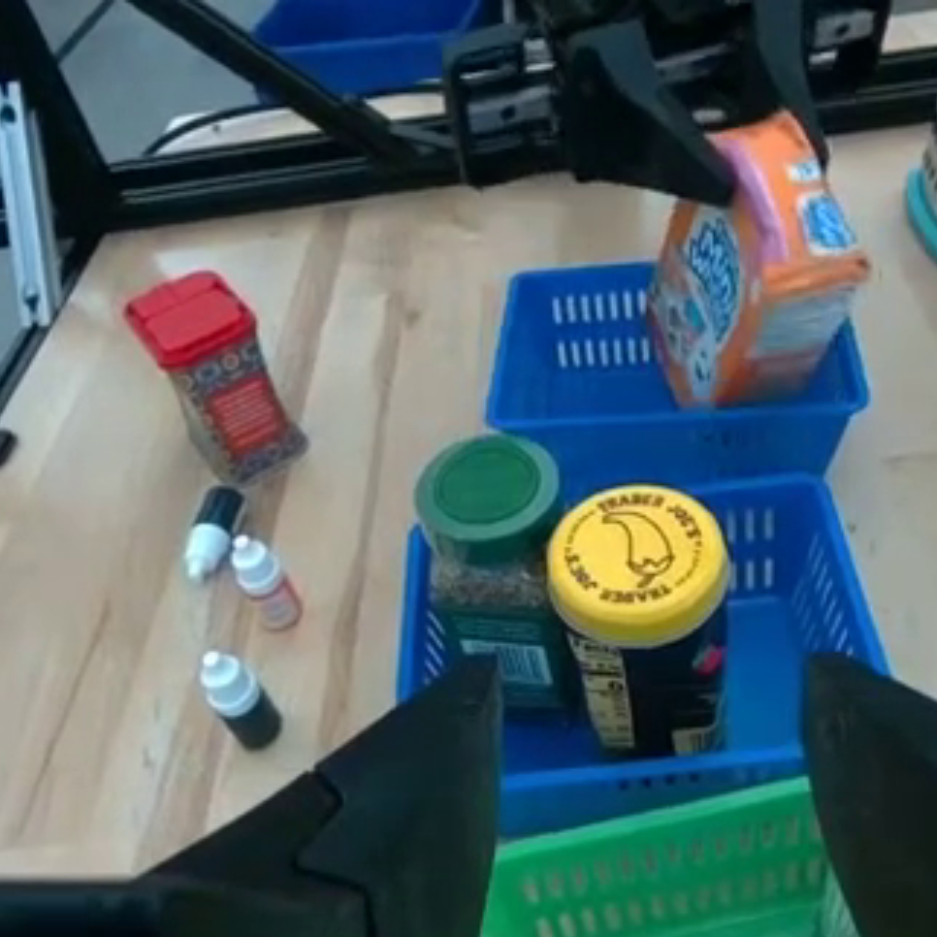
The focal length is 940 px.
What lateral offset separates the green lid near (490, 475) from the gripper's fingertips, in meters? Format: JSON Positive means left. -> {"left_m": 0.032}
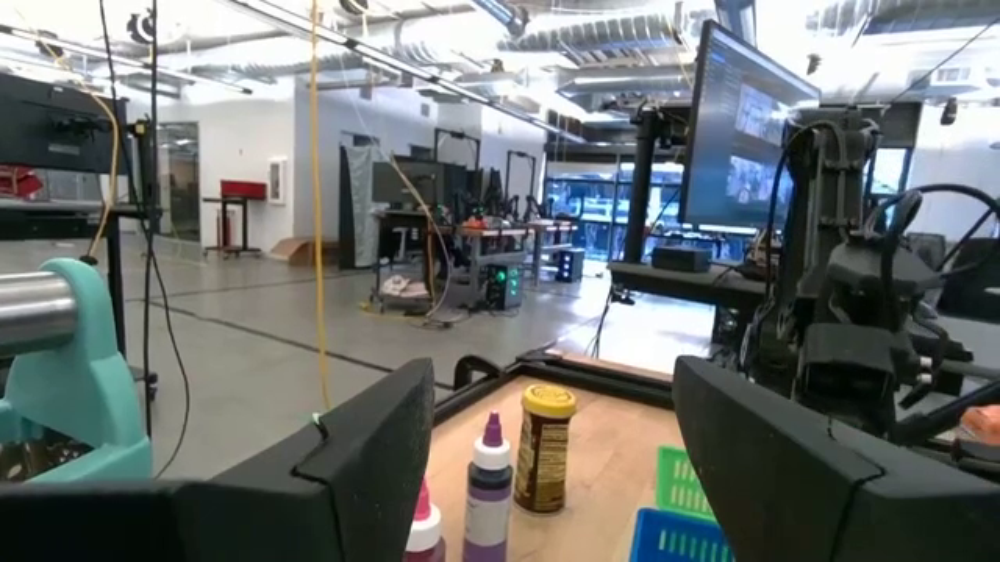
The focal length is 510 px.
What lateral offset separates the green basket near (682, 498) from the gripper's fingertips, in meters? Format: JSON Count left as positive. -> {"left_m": -0.138}
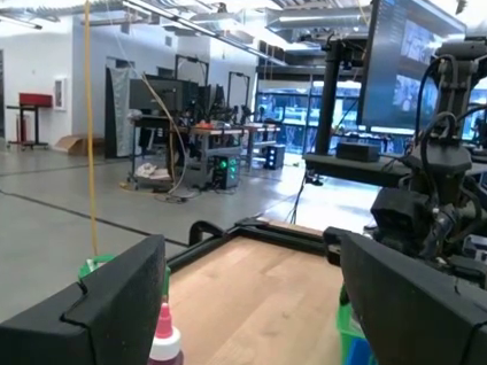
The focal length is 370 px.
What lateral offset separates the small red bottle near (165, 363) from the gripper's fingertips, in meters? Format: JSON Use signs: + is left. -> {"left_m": 0.049}
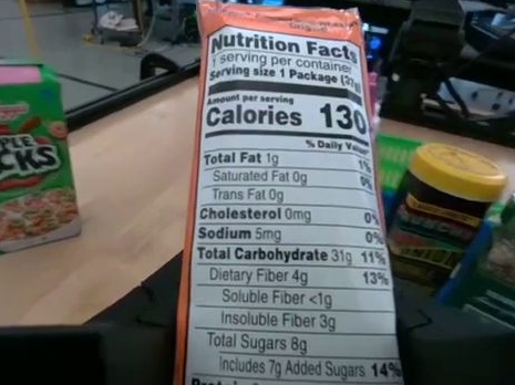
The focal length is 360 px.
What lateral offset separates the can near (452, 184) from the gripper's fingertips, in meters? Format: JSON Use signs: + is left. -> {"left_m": -0.108}
